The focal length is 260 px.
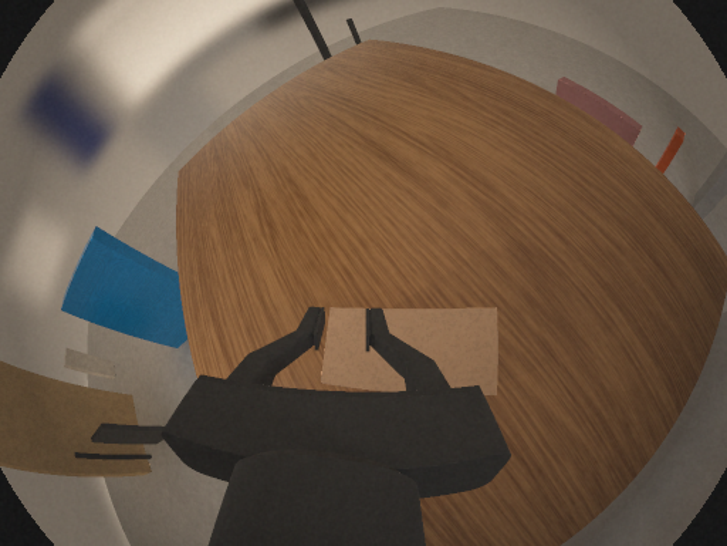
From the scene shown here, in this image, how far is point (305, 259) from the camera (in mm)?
429

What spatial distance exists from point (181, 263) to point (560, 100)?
3.508ft

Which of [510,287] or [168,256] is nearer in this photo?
[510,287]

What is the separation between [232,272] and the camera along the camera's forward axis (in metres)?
0.48

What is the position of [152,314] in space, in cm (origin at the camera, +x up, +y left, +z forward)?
(-25.2, 126.8, 116.2)

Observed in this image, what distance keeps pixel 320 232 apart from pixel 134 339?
2.70m

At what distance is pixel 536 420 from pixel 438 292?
0.724 ft

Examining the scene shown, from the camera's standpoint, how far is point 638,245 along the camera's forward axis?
0.24 metres

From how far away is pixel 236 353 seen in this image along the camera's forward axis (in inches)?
15.84

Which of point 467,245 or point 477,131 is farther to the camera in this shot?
point 477,131

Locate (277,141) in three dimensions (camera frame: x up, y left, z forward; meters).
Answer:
(0.369, 0.241, 0.628)

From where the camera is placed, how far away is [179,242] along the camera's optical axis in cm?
61.1

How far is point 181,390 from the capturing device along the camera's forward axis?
1354 millimetres

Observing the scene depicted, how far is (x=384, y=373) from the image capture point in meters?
0.22

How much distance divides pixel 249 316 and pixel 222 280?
12.5 cm

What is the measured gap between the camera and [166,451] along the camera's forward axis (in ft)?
3.94

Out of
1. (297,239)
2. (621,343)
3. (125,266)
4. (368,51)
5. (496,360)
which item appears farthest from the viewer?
(125,266)

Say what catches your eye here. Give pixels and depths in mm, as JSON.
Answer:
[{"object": "box", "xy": [426, 330], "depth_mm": 227}]
